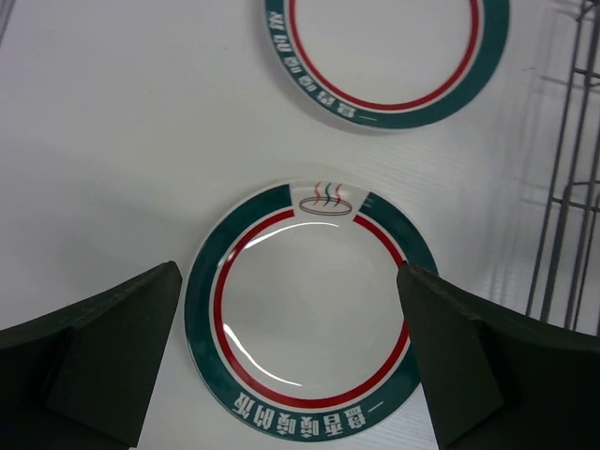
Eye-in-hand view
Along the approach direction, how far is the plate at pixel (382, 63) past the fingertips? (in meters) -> 0.210 m
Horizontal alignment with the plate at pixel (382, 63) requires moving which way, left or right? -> right
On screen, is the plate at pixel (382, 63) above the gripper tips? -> yes
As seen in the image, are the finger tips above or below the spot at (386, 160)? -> below
